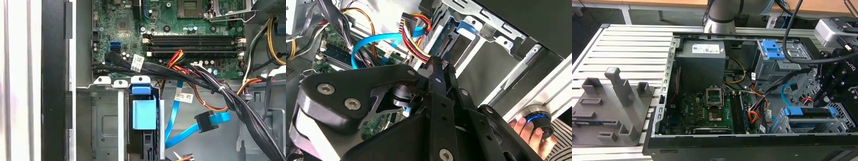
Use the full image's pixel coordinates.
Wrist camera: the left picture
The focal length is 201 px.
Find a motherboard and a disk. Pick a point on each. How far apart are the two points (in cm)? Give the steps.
Motherboard: pixel (181, 14), depth ≈ 32.4 cm
Disk: pixel (144, 112), depth ≈ 18.0 cm
Offset across the image ≈ 15.7 cm
Depth offset = 32.4 − 18.0 = 14.4 cm
Distance = √(offset across the image² + depth offset²) = √(15.7² + 14.4²) = 21.3 cm
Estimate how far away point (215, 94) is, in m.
0.332
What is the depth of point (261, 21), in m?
0.322
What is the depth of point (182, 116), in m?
0.338
